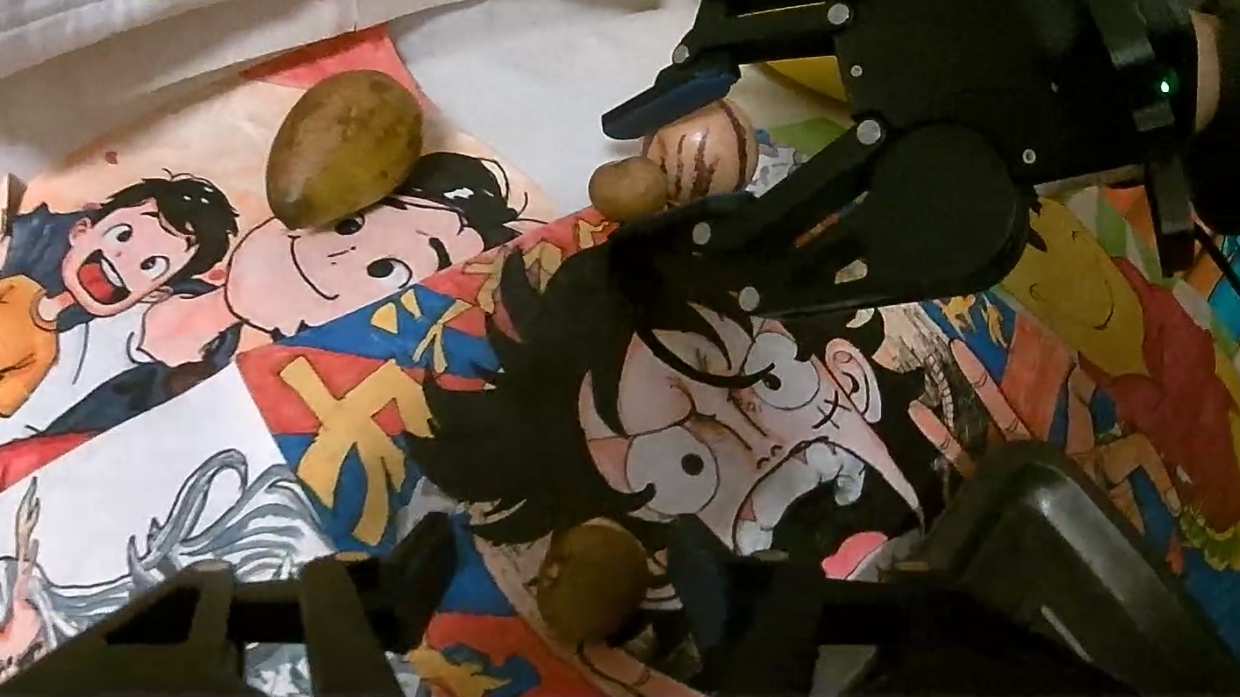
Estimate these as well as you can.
If the small brown fruit located at x=625, y=190 were moved halfway toward the cartoon poster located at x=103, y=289, would it then be left of the cartoon poster in the camera's view? Answer: no
Which is nearer the left edge of the frame, the cartoon poster or the small brown fruit located at x=625, y=190? Answer: the cartoon poster
